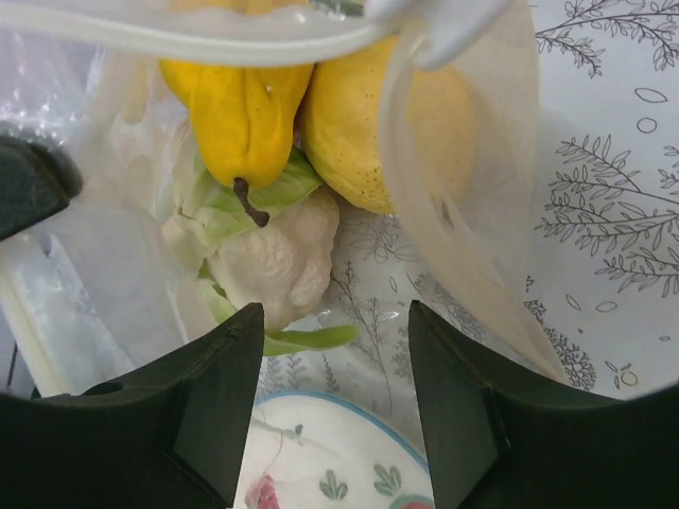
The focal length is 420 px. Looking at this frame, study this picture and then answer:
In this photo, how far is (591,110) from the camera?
17.0 centimetres

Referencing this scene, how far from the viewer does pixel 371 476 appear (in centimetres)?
23.3

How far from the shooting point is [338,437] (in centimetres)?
24.5

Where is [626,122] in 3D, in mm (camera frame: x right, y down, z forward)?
(114, -54, 164)

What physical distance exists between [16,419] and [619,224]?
0.19m

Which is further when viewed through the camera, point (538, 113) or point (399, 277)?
point (399, 277)

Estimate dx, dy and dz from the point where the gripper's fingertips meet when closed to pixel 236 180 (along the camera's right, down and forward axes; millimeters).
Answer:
(-37, -48, 6)

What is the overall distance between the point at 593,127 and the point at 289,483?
10.42 inches

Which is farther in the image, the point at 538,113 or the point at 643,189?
the point at 538,113

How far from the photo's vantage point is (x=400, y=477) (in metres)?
0.22

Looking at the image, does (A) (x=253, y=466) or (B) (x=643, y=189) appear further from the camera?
(A) (x=253, y=466)

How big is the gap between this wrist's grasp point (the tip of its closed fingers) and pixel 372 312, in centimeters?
9.2

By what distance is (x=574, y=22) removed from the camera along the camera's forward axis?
0.567ft

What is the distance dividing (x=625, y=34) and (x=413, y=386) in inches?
7.26

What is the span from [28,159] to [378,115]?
0.11 m

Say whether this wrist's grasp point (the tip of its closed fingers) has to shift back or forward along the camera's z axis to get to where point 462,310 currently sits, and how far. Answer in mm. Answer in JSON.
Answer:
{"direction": "forward", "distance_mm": 58}

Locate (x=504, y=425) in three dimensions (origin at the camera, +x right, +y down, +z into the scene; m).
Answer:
(0.025, 0.025, 0.062)

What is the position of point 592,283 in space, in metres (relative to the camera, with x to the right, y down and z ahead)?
(0.106, 0.010, 0.173)

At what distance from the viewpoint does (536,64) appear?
0.598 ft

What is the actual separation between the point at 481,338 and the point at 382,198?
3.40 inches

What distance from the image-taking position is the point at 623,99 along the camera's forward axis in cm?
16.4

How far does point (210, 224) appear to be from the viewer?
6.92 inches

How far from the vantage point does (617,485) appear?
4.3 cm

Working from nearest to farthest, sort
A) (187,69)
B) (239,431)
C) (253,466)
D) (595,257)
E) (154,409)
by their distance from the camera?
(154,409), (239,431), (187,69), (595,257), (253,466)

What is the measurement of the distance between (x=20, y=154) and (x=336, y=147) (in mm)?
113

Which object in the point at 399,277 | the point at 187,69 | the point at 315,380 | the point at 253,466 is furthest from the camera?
the point at 253,466

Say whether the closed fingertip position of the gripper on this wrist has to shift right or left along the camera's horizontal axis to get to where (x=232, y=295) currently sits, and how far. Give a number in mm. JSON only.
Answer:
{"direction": "left", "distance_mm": 48}
